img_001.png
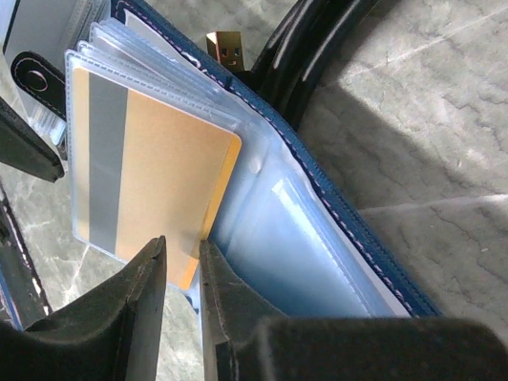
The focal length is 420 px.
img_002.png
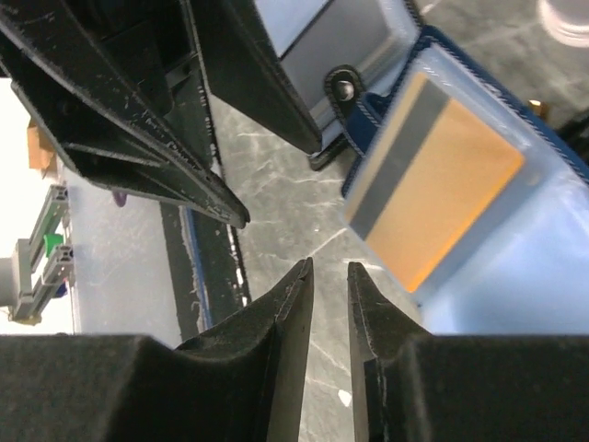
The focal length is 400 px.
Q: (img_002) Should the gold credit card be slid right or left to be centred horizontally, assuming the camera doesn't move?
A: left
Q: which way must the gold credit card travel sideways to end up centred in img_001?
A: right
